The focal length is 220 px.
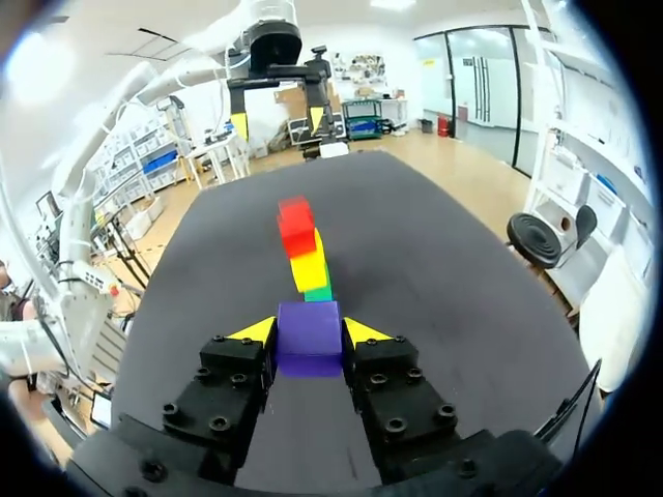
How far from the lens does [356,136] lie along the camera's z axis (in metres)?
3.670

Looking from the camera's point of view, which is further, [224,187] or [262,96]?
[262,96]

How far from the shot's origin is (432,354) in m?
0.187

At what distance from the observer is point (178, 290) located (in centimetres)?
32.3

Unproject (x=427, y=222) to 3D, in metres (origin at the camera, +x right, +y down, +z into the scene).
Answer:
(0.200, -0.035, 0.362)

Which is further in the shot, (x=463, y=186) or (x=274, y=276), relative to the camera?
(x=463, y=186)

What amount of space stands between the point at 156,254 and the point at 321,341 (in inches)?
98.57

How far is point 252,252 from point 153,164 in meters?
4.804

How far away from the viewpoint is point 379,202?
0.440m

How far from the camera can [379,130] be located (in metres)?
3.750

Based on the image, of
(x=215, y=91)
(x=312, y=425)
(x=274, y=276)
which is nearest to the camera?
(x=312, y=425)

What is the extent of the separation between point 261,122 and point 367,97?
7.133 feet

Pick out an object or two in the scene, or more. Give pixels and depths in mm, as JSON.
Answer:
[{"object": "purple cube", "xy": [309, 335], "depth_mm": 91}]

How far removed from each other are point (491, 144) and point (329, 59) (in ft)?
11.116

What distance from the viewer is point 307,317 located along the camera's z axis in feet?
0.330

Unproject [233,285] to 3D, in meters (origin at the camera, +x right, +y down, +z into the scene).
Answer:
(-0.130, 0.068, 0.318)

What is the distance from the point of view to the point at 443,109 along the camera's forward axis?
334.9cm

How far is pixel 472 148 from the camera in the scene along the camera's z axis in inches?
114.58
